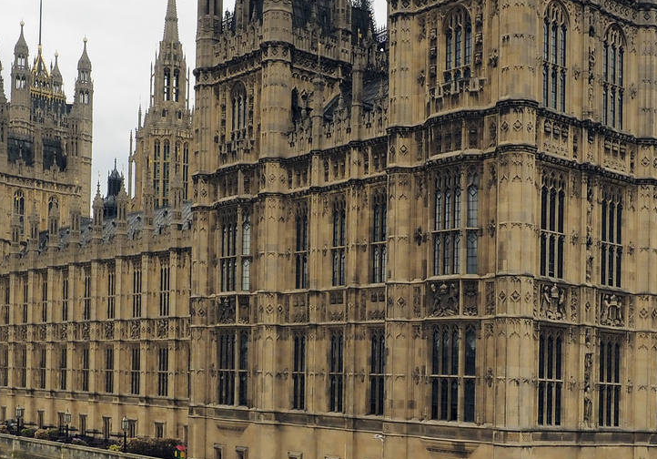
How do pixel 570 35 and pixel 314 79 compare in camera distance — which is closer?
pixel 570 35

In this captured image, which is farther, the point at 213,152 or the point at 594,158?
the point at 213,152

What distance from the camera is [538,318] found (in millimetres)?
43886

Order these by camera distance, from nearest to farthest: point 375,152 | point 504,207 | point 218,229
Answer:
1. point 504,207
2. point 375,152
3. point 218,229

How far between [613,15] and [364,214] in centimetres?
1374

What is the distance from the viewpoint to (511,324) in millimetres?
43124

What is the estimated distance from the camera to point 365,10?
6411cm

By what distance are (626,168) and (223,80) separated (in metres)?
22.6

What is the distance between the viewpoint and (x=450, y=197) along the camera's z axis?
4692cm

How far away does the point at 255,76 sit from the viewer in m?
58.8

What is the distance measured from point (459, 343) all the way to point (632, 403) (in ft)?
26.6

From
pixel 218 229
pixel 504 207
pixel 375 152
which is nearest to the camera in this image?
pixel 504 207

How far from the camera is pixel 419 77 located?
161 ft

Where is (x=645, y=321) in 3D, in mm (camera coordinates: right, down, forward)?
(13173, 3787, 48338)

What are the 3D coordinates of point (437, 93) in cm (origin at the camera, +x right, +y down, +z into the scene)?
(449, -563, 4788)

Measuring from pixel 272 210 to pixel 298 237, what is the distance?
5.97 feet

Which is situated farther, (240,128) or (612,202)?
(240,128)

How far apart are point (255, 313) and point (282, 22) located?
1437 cm

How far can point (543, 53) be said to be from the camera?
149ft

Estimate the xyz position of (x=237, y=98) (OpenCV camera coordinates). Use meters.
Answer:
(-4.76, -6.81, 60.46)

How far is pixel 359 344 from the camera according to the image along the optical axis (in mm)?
51312

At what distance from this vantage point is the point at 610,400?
4728 cm

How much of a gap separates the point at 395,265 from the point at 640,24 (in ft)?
48.3
